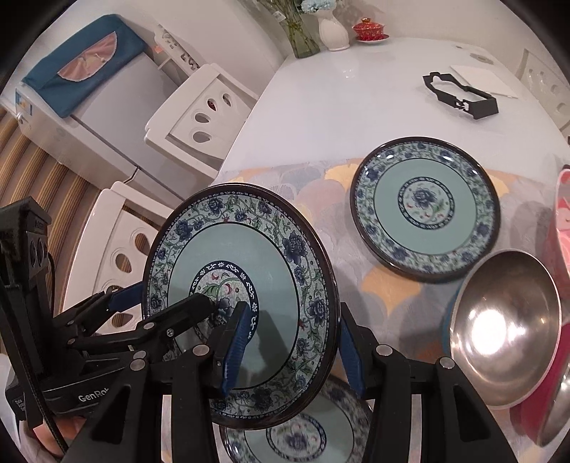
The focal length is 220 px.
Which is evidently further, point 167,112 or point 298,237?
point 167,112

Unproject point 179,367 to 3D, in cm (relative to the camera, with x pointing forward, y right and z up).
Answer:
(6.3, -3.8, -4.2)

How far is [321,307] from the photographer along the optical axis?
0.11m

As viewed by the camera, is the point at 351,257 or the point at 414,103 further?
the point at 414,103

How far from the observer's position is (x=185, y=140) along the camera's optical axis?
1.403 ft

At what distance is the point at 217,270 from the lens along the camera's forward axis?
0.15 m

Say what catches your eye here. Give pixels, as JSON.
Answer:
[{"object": "steel bowl", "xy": [506, 331]}, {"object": "flowered plate", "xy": [246, 296]}]

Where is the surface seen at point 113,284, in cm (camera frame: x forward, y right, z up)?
(33.7, -34.4, -6.9)

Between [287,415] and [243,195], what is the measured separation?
0.14 m

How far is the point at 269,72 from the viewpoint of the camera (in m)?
0.54

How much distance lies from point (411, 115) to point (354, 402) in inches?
15.57

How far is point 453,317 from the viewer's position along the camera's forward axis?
0.11 m

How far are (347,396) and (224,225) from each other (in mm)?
181

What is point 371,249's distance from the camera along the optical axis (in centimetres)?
19.7

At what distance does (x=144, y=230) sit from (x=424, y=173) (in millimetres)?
496

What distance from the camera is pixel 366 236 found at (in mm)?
205

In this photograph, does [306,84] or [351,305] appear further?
[306,84]

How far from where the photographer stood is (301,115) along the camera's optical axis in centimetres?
35.8
